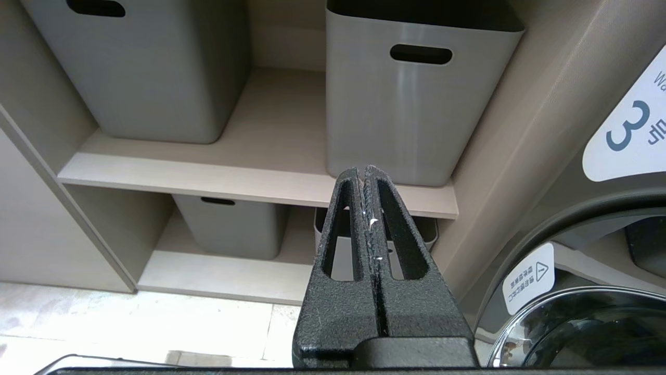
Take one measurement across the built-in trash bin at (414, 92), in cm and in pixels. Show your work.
True size: about 23.1 cm
Endpoints: (326, 92), (491, 92)
Size in the image = 491 - 326 = 165 px
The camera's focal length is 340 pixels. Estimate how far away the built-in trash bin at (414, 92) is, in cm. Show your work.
Distance = focal length * true size / size in the image = 340 * 23.1 / 165 = 47.6 cm
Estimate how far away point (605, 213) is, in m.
0.287
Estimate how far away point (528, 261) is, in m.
0.374
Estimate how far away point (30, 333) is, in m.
0.834
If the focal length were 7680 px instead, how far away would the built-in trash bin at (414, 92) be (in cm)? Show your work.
Distance = focal length * true size / size in the image = 7680 * 23.1 / 165 = 1075.2 cm
